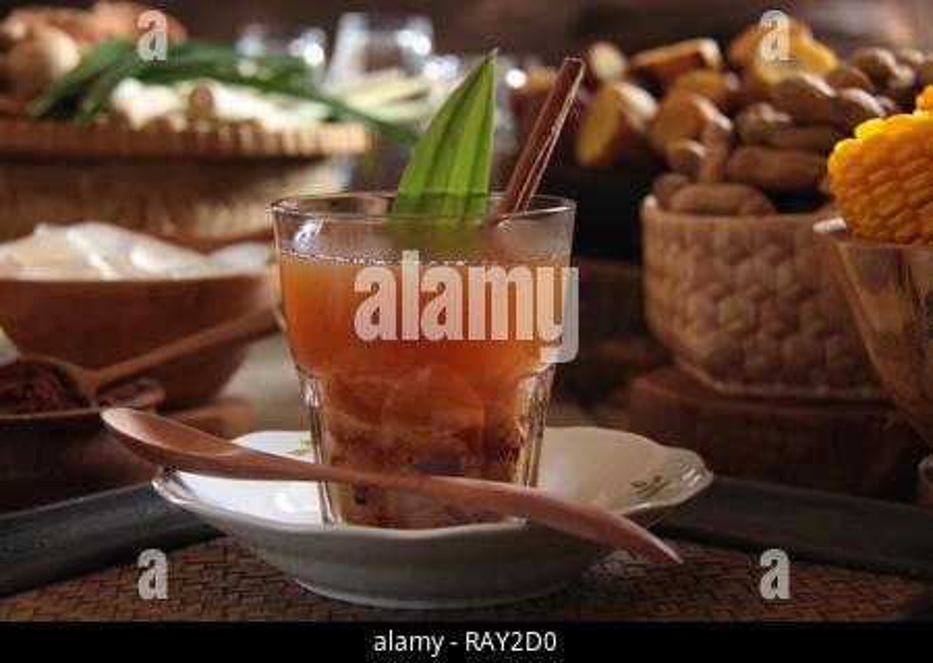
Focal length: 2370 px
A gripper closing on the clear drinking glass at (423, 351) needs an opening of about 7.9 centimeters.
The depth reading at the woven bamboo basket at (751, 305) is 89.2 centimeters.
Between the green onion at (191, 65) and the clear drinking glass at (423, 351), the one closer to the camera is the clear drinking glass.
